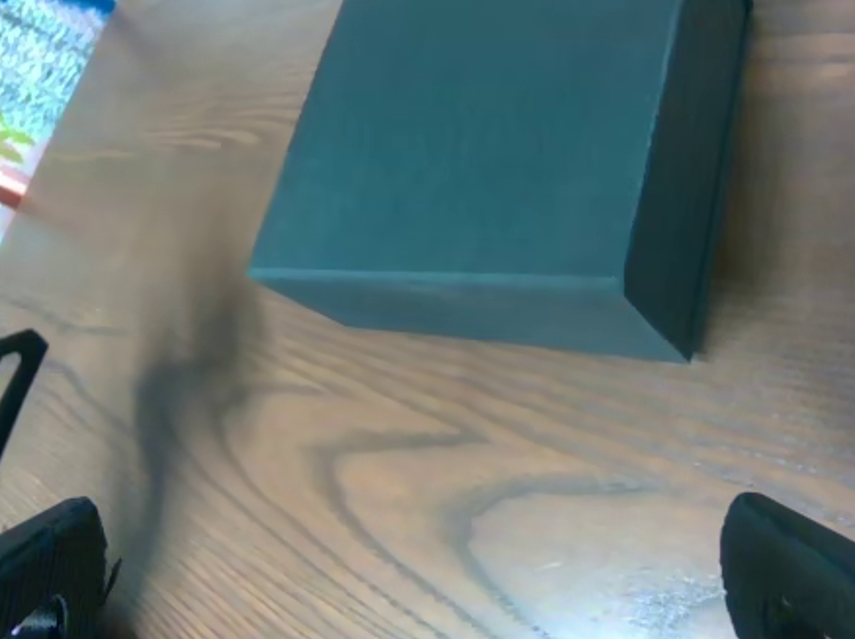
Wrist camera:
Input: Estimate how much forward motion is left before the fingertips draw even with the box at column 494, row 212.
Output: Roughly 162 millimetres
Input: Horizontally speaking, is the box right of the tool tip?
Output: Yes
